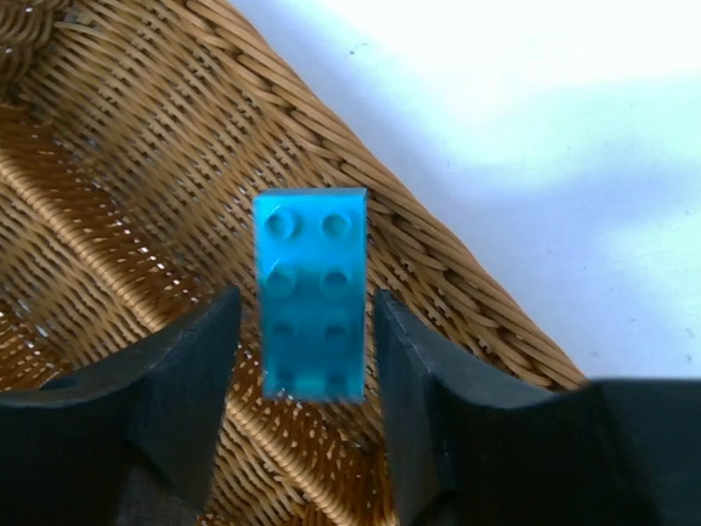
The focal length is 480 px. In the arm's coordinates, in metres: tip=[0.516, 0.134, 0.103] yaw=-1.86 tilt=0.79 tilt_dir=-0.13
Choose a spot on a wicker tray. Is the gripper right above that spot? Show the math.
Wicker tray: at (107, 134)
Where the gripper would land: (304, 299)
Offset right in the image ≈ -0.111 m
Offset up in the image ≈ 0.062 m
Image right, in the arm's axes = (cos(yaw), sin(yaw)) = (cos(-1.86), sin(-1.86)) = (-0.285, -0.958)
Image up, in the arm's axes = (-sin(yaw), cos(yaw)) = (0.958, -0.285)
Move = offset right * image right + offset up * image up = -0.111 * (-0.285, -0.958) + 0.062 * (0.958, -0.285) = (0.091, 0.089) m
New position = tip + move = (0.516, 0.134) + (0.091, 0.089) = (0.607, 0.223) m
Length of the move = sqrt(0.091^2 + 0.089^2) = 0.127 m
Lined up (within 0.02 m)? 0.127 >= 0.02, so no
